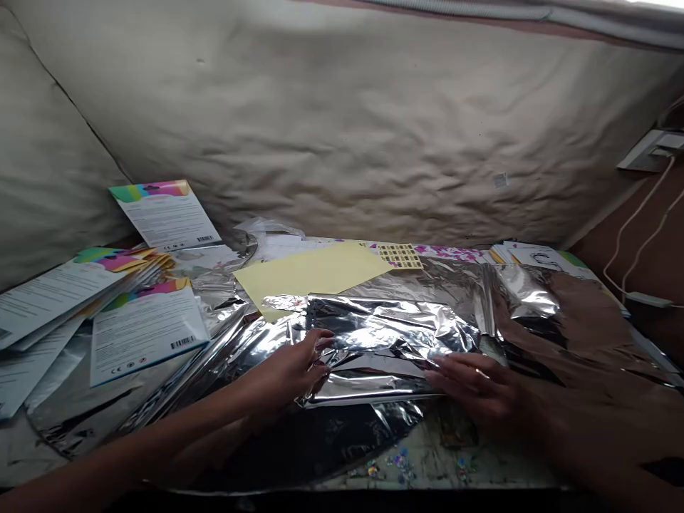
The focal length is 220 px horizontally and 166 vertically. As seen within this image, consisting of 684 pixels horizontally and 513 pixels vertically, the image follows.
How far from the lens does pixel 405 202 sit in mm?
543

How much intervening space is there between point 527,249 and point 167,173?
940 mm

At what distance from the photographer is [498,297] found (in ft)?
1.51

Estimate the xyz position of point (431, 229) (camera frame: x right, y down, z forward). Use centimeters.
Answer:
(25.9, -10.4, 60.9)

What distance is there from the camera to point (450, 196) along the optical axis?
0.51m

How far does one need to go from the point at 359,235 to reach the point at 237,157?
0.36m

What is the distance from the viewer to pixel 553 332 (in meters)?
0.39

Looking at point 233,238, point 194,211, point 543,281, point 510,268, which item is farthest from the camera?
point 233,238

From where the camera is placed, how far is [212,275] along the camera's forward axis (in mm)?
540

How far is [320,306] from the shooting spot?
1.456 ft

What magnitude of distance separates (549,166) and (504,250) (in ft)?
0.92

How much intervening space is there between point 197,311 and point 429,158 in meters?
0.60

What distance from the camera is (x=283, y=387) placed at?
277 millimetres

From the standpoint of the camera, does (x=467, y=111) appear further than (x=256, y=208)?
No

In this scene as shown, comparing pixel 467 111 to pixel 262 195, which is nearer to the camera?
pixel 467 111

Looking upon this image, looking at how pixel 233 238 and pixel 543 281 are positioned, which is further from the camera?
pixel 233 238

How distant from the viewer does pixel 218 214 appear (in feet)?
2.12

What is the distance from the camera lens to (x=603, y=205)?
475 mm

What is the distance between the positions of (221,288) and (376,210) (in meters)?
0.42

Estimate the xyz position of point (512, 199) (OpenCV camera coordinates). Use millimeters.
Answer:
(419, -187, 493)

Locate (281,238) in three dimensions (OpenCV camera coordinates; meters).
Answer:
(-0.164, -0.067, 0.659)

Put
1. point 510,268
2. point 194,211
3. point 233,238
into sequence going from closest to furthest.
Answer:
point 510,268
point 194,211
point 233,238

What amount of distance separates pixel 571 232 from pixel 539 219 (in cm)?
14.6
